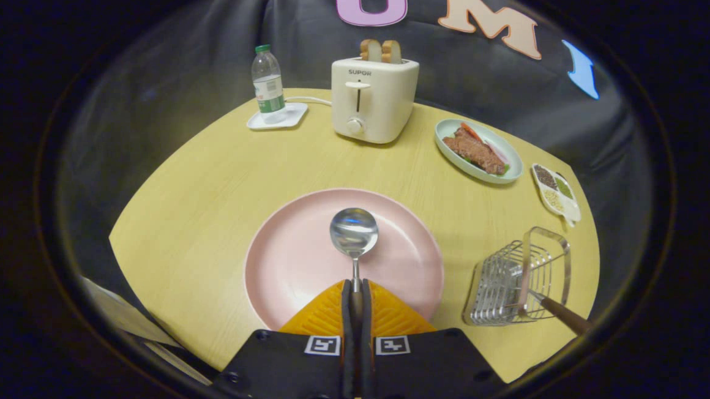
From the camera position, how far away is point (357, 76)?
9.92 inches

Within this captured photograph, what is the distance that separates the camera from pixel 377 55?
28.1 centimetres

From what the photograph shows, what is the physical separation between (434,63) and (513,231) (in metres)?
0.591

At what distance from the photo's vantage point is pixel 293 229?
0.235 meters

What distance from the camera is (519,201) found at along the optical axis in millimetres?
279

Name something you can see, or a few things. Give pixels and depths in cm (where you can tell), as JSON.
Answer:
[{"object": "water bottle", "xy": [268, 85]}, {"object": "cream toaster", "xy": [373, 101], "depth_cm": 27.9}, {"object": "brown-handled utensil", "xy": [560, 315]}, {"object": "wire cutlery holder", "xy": [518, 278]}, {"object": "metal spoon", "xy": [354, 232], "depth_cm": 18.0}, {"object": "pink plate", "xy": [288, 263], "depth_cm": 20.8}]

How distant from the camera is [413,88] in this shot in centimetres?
34.6

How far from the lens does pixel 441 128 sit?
0.379 metres

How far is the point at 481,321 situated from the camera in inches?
5.03

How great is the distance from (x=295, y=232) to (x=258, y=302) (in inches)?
4.18

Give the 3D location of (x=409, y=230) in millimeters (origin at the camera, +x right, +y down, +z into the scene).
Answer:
(64, 42, 228)

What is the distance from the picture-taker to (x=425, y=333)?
63 mm

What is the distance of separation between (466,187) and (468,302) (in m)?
0.209

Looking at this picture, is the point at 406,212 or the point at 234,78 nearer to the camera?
the point at 406,212

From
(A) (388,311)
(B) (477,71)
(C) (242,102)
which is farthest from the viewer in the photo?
(C) (242,102)

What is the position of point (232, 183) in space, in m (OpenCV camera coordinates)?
(-0.211, -0.032, 0.300)

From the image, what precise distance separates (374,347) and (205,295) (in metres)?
0.247

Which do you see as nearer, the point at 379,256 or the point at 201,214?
the point at 379,256
